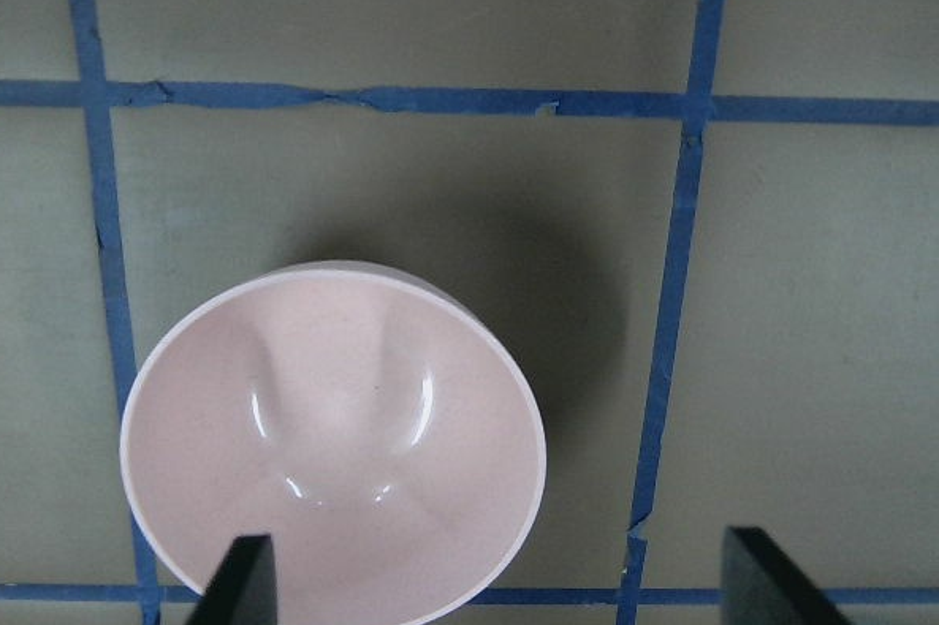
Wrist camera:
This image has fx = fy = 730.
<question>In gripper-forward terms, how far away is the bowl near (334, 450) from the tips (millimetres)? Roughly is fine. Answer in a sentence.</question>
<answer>Ignoring sideways offset, the bowl near (334, 450) is ahead of the fingertips along the gripper's axis by 166 millimetres.</answer>
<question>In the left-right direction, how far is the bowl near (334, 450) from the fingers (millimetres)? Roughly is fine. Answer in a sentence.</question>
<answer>Lining my fingers up with the bowl near (334, 450) takes a sideways move of 59 millimetres left.</answer>
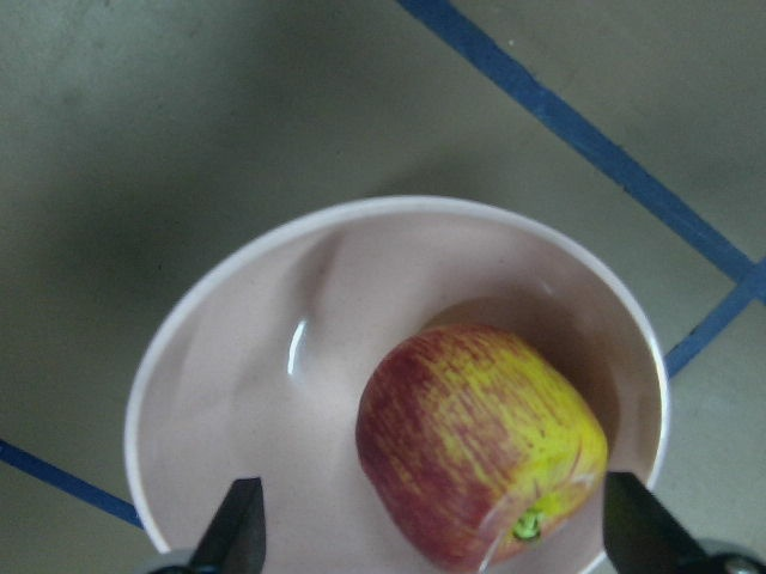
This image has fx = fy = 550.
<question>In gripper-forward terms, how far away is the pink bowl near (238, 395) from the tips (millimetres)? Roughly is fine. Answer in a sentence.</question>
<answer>Ignoring sideways offset, the pink bowl near (238, 395) is ahead of the fingertips along the gripper's axis by 40 millimetres.</answer>
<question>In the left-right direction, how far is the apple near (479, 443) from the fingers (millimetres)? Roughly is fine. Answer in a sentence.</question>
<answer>Lining my fingers up with the apple near (479, 443) takes a sideways move of 13 millimetres right.</answer>
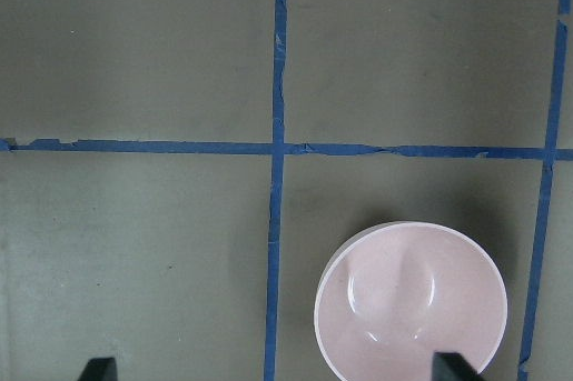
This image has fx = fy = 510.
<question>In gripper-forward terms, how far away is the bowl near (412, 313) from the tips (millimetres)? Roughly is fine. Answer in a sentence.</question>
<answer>Ignoring sideways offset, the bowl near (412, 313) is ahead of the fingertips along the gripper's axis by 297 millimetres.</answer>
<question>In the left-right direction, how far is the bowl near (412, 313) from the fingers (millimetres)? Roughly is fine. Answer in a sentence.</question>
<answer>Lining my fingers up with the bowl near (412, 313) takes a sideways move of 149 millimetres right.</answer>
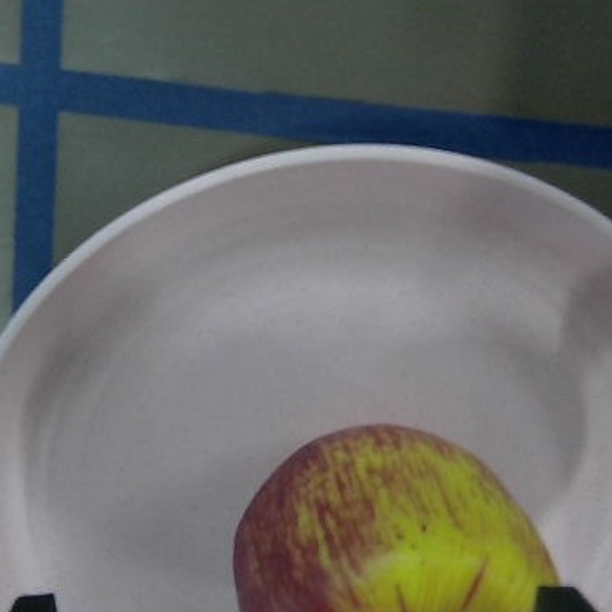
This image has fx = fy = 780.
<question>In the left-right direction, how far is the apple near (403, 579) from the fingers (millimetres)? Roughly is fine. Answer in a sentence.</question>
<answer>Lining my fingers up with the apple near (403, 579) takes a sideways move of 21 millimetres right.</answer>
